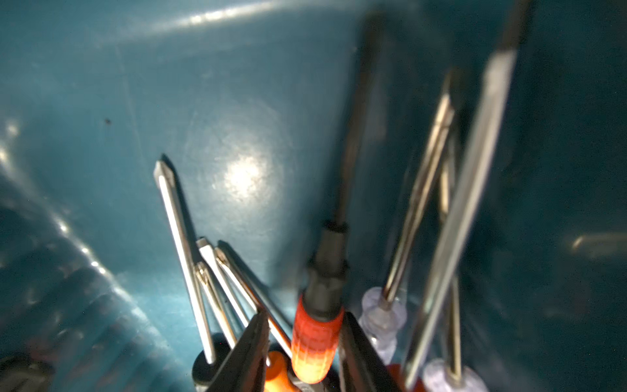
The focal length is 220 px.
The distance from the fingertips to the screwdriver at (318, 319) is 1.5 cm.
